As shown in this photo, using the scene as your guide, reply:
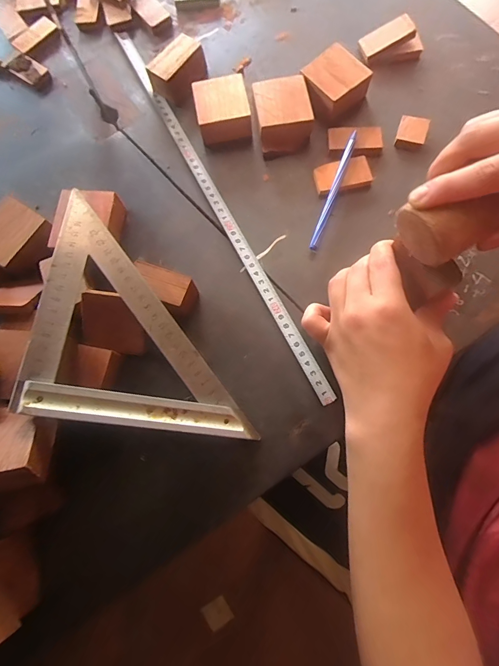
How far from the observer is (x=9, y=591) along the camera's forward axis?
27.9 cm

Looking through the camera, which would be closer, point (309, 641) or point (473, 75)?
point (473, 75)

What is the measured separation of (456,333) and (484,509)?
17.4cm

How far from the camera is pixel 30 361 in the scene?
10.52 inches

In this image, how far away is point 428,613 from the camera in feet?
0.808

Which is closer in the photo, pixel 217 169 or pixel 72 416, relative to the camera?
pixel 72 416

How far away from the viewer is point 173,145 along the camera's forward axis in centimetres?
39.1

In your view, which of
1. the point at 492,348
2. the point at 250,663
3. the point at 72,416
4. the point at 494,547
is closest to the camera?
the point at 72,416

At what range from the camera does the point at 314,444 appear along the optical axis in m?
0.310

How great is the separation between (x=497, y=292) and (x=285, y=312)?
0.649 feet

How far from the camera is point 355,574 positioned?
273 mm

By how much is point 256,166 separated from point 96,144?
0.599ft

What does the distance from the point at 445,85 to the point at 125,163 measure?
362 mm

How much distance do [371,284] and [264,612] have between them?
122.9 cm

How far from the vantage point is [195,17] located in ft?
1.439

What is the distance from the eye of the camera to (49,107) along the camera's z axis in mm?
414

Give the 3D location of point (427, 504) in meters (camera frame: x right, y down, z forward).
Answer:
(0.128, 0.124, 0.258)

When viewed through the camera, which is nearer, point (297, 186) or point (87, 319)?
point (87, 319)

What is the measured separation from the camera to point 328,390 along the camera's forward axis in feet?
1.043

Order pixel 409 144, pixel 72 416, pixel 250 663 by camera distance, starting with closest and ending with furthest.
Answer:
pixel 72 416 < pixel 409 144 < pixel 250 663

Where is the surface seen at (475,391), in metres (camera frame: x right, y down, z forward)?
(0.289, 0.075, 0.457)

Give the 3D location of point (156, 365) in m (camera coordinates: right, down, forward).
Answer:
(-0.086, 0.030, 0.332)

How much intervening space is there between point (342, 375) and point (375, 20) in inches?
16.81
